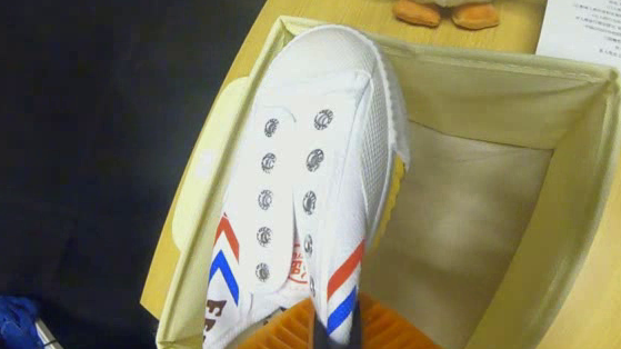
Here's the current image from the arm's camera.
Of point [570, 313] and point [282, 183], the more distant from the viewpoint is point [570, 313].
Along the camera's viewing axis, point [487, 138] is 11.2 inches out.
The picture puts point [70, 295] at a depth of 30.0 inches.
In this image, the depth of point [153, 19] is roughly 25.8 inches.
In terms of distance to the camera, between point [367, 205] and point [132, 261] the larger belongs to point [132, 261].
The direct distance between point [570, 313] and point [367, 205] works out to 11.0 inches.
The estimated distance from point [70, 295] to point [153, 19] is 31.6 inches.
